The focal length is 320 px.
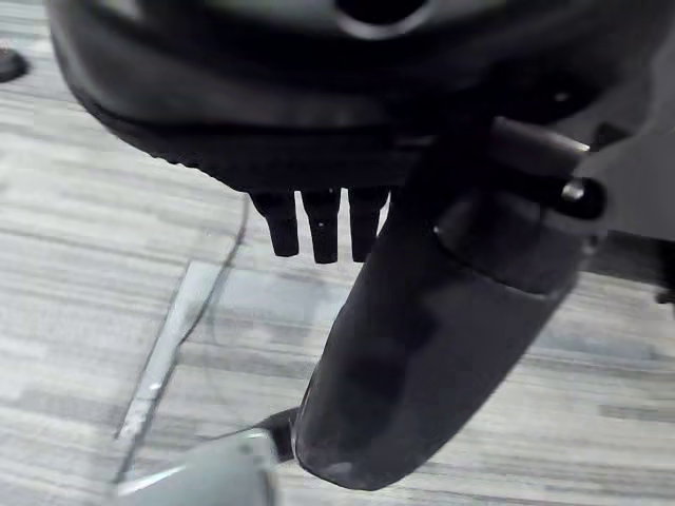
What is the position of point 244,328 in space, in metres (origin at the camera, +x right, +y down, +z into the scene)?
(-0.200, 0.118, 0.604)

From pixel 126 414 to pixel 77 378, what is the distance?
0.11 meters

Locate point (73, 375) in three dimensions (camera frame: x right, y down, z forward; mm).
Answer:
(-469, 187, 543)

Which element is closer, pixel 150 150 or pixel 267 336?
pixel 150 150

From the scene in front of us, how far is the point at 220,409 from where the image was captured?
1.802 feet

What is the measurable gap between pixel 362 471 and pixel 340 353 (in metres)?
0.04

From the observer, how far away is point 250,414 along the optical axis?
0.55 m

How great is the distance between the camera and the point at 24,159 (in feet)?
2.26

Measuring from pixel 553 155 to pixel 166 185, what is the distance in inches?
31.45

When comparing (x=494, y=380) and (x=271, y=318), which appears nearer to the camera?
(x=494, y=380)

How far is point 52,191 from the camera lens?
0.67 metres

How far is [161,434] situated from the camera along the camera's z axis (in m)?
0.53

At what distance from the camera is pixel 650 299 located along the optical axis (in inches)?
28.39

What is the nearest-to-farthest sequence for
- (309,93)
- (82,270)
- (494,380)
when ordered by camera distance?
(309,93)
(494,380)
(82,270)

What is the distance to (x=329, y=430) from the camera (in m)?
0.10

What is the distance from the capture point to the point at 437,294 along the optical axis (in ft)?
0.21

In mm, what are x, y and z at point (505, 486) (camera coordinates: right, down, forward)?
(270, 384, 556)

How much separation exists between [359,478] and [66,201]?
2.725 feet

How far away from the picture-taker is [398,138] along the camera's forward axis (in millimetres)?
60

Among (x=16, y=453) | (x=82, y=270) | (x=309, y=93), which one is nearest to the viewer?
(x=309, y=93)

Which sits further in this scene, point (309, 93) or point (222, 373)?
point (222, 373)

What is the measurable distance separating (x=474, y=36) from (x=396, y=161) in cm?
2.5

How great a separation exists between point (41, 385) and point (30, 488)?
154mm
